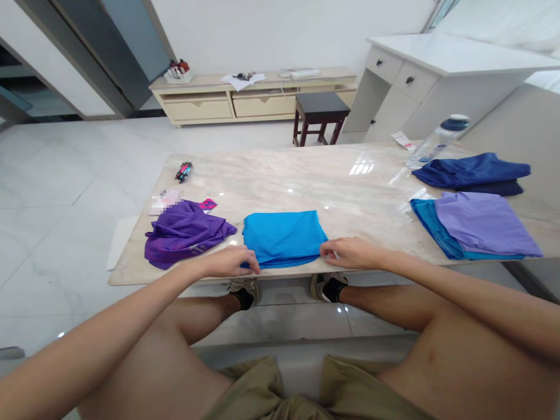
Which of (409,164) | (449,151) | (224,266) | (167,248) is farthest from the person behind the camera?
(449,151)

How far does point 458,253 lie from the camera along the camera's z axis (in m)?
0.49

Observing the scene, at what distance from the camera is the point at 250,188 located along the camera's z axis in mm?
673

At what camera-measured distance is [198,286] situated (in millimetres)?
845

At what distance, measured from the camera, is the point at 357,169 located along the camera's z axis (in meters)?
0.74

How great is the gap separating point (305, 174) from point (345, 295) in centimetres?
58.0

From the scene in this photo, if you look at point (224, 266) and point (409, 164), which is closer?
point (224, 266)

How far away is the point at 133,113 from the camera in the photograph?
2.25 meters

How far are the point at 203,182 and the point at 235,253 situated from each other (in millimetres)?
453

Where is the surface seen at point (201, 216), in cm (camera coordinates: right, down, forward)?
(-23.9, 2.9, 53.8)

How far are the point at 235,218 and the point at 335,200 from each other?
1.126ft

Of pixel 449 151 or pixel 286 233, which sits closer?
pixel 286 233

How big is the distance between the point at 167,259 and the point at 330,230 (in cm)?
45.7

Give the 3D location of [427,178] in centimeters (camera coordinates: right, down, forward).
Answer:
(53.8, -15.2, 69.7)

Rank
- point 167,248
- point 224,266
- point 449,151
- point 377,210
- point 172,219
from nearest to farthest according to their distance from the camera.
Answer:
point 224,266
point 167,248
point 172,219
point 377,210
point 449,151

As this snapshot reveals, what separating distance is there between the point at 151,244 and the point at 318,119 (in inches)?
48.91

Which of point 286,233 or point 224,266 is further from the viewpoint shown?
point 286,233

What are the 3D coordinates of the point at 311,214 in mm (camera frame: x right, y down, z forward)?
(92, 20, 544)

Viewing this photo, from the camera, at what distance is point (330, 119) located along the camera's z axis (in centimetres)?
115.0

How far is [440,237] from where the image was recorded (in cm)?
52.2

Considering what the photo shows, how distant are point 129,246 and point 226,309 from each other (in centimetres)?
37.4

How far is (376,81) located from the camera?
3.879 feet

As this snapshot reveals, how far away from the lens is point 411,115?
91.6 cm
